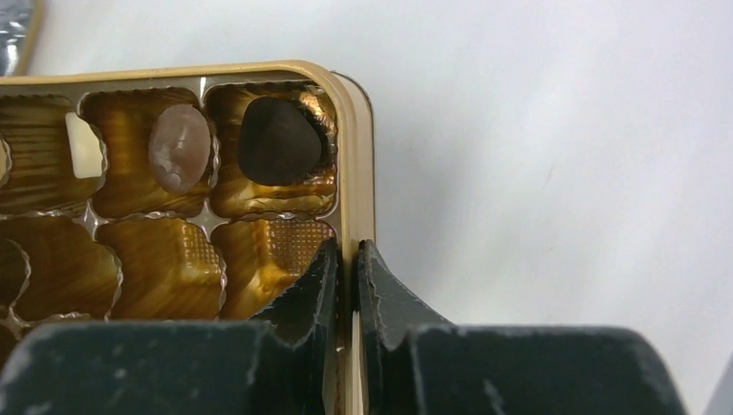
**Question:** What depth does the camera see point (506,25) at? Round it.
**Answer:** approx. 28 centimeters

**Question:** Is the camera closer to point (354,27) than to point (477,409)?
**Answer:** nope

**Question:** So how far away from us is point (73,92) in this picture? Round it.
**Answer:** approx. 14 centimeters

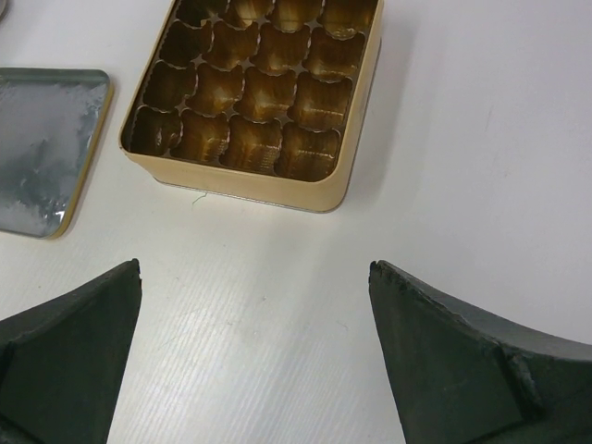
**Question:** What depth does the camera see point (420,56) at? Round it.
**Answer:** approx. 35 centimeters

**Question:** So how far away from us is point (88,191) in this picture? Round it.
**Answer:** approx. 37 centimeters

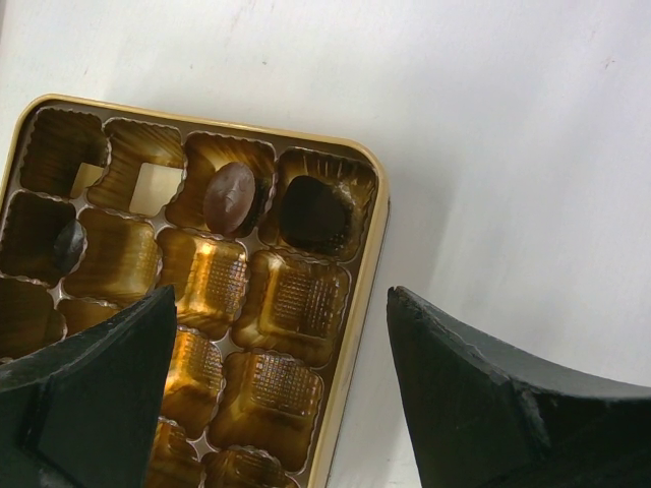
**Question:** What depth does the camera see point (647,40) at? Round it.
**Answer:** approx. 21 centimeters

**Question:** So how far away from us is point (278,53) in this picture? Round it.
**Answer:** approx. 24 centimeters

